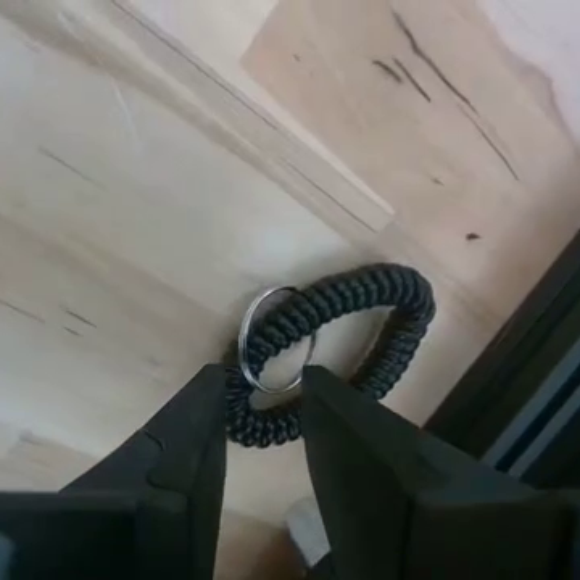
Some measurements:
the black spring keychain at (382, 284) left or right of hand ... right
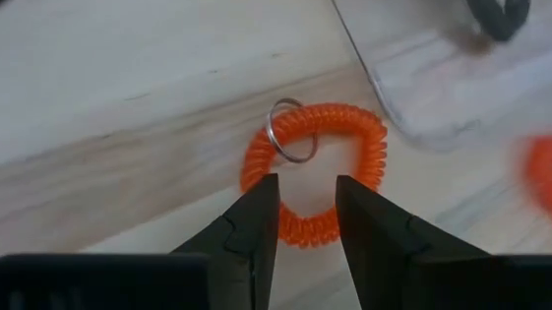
the black spring keychain at (501, 20) left or right of hand ... right
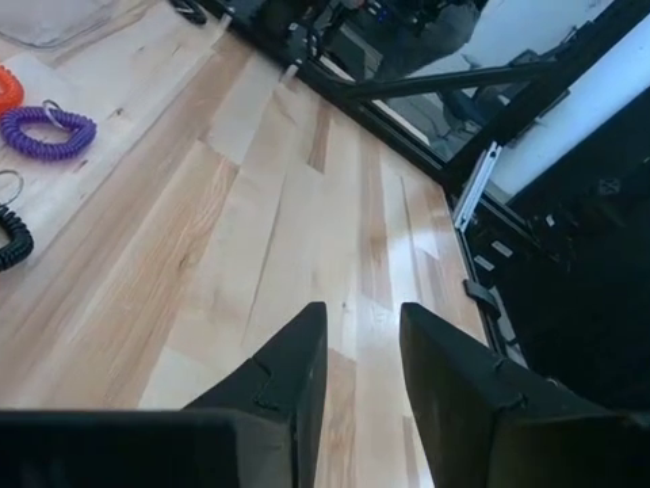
the purple keychain at (50, 151) left or right of hand ... left
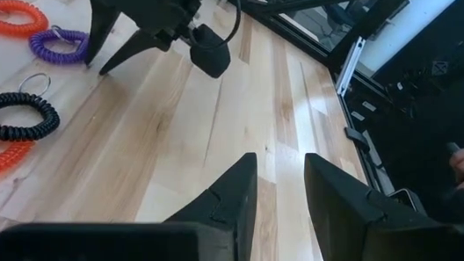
the orange keychain at (10, 5) left or right of hand ... left
